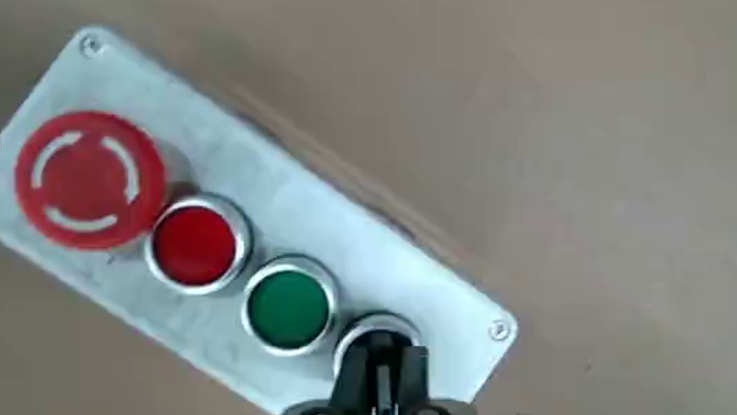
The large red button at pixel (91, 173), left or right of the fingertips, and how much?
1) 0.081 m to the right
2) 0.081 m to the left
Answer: 2) 0.081 m to the left
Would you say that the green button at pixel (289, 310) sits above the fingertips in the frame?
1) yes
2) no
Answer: 1) yes
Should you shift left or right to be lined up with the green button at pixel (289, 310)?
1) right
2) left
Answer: 2) left
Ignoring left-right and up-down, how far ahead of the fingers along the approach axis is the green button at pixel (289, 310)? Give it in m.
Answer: 0.005 m
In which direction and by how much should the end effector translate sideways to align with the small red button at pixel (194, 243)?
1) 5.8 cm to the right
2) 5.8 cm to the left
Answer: 2) 5.8 cm to the left
